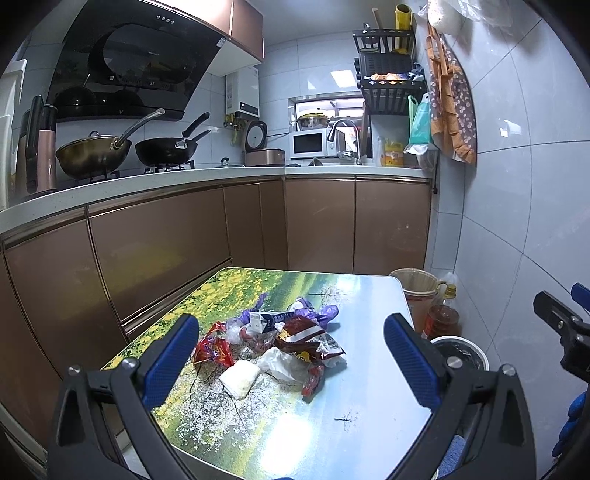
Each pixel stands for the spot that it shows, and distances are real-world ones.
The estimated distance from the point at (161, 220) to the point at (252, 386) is 546 mm.
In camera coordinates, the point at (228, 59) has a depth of 1127 mm.
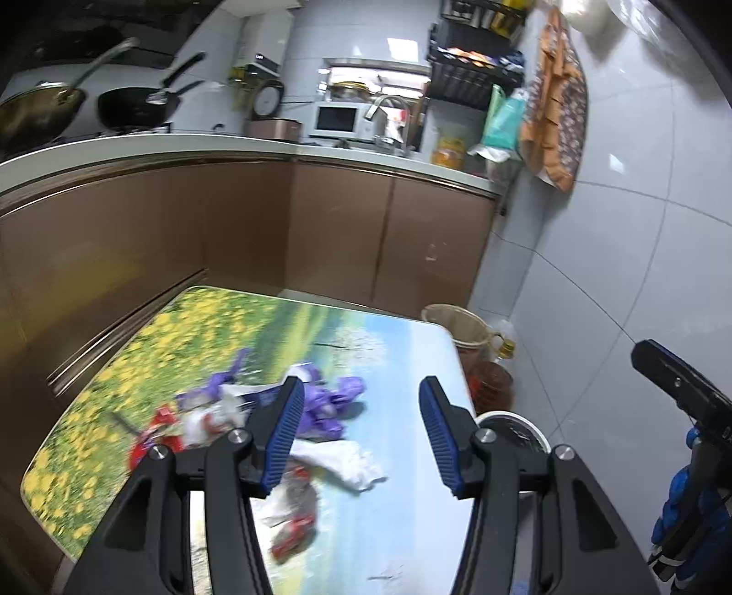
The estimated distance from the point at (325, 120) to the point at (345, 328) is 1541 mm.
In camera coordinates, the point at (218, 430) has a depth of 247 mm.
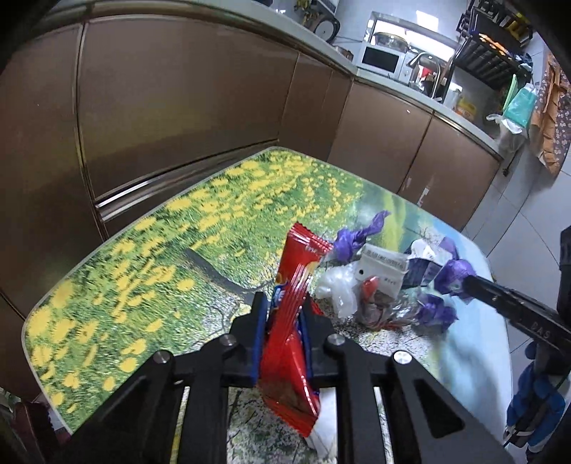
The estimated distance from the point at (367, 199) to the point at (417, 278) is 225 mm.
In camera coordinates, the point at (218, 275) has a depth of 200 mm.
